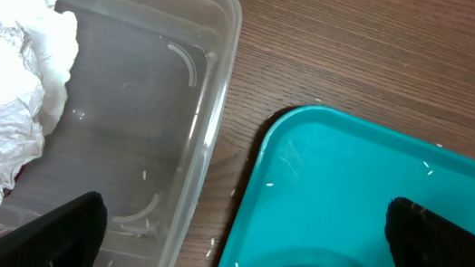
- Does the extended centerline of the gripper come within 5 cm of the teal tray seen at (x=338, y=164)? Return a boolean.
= false
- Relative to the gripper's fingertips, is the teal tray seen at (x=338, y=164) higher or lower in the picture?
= higher
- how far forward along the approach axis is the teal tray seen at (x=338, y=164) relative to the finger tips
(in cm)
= 14.1
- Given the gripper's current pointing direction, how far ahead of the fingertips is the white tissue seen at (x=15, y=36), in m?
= 0.114
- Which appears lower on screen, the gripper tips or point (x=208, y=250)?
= point (x=208, y=250)
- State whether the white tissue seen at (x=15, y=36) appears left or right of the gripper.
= left
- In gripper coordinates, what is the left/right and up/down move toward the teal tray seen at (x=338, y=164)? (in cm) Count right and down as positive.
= (8.1, 9.0)
